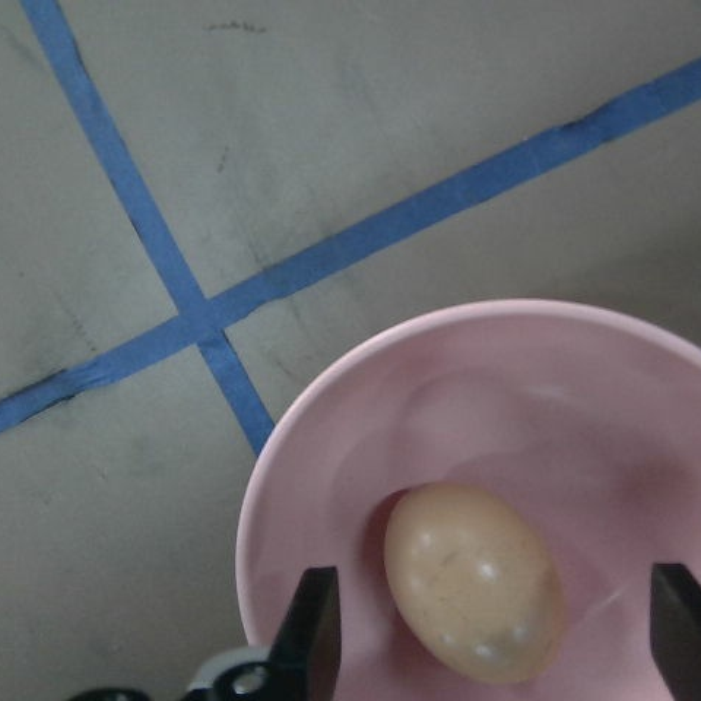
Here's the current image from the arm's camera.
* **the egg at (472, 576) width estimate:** 5.6 centimeters
